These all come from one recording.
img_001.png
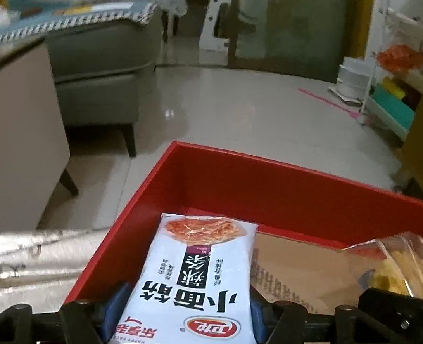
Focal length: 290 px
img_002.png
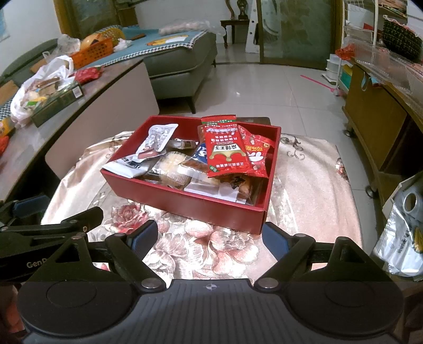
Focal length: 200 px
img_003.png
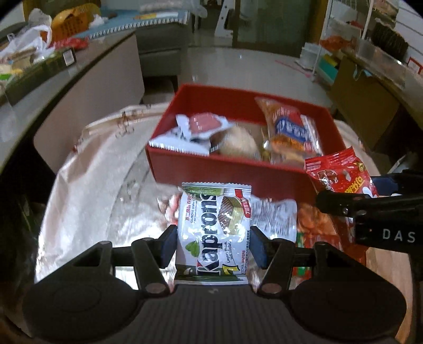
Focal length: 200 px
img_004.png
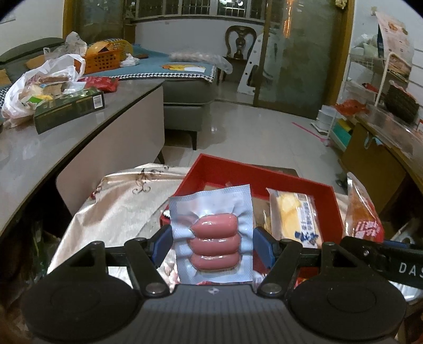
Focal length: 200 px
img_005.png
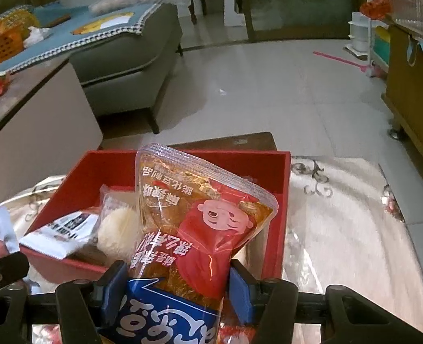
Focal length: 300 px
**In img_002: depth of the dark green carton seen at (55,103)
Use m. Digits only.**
0.405

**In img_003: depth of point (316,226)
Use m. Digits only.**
0.232

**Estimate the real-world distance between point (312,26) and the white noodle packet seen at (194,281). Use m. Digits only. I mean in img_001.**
1.726

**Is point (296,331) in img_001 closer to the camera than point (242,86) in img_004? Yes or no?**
yes

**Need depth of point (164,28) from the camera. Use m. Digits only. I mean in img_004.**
2.234

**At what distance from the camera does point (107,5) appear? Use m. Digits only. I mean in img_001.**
0.561

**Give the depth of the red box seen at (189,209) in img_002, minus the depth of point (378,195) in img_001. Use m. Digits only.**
0.075

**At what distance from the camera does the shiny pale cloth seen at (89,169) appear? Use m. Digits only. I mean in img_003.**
0.278

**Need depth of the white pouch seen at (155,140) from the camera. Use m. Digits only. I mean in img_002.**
0.336

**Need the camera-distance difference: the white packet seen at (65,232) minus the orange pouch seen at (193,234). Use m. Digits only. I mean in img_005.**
0.180

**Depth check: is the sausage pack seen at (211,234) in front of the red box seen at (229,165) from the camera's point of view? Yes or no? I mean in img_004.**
yes

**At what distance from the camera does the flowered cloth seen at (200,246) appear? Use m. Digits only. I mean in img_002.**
0.272

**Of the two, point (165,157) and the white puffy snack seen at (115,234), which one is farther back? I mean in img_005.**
white puffy snack seen at (115,234)

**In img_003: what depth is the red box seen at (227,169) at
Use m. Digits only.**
0.227

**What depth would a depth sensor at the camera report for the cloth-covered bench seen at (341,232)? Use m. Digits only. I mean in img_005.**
0.319

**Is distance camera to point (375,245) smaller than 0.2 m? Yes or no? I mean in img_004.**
yes

